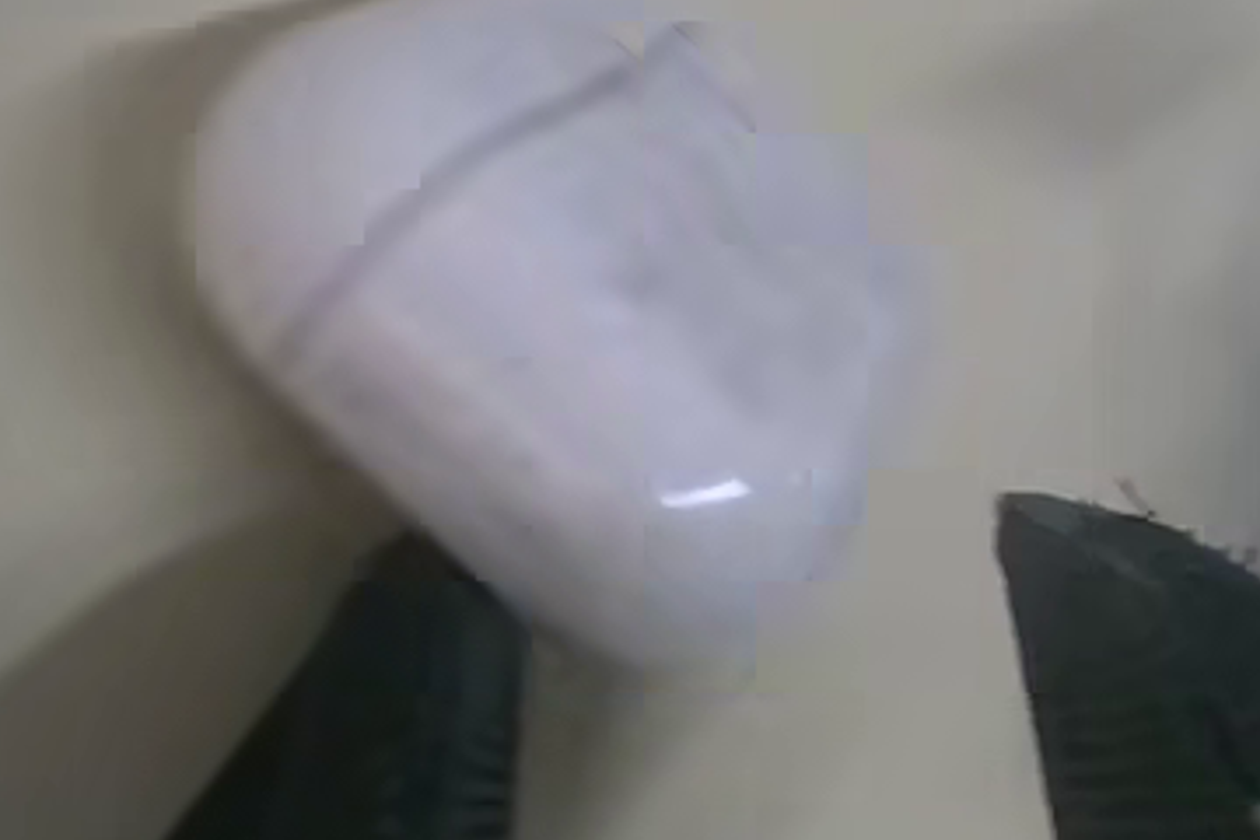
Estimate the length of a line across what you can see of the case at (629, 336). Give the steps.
Physical size ≈ 4.3 cm
Endpoints: (282, 43), (851, 524)
Size in pixels = √((851 - 282)² + (524 - 43)²) = 745 px
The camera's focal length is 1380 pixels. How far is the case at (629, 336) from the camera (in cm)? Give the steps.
Depth = focal length · physical size / size in pixels = 1380 · 4.3 / 745 = 8.0 cm
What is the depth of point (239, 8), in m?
0.09
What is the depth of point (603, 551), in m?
0.08
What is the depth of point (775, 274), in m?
0.09
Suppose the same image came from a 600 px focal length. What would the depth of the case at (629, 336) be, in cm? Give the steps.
Depth = focal length · physical size / size in pixels = 600 · 4.3 / 745 = 3.5 cm
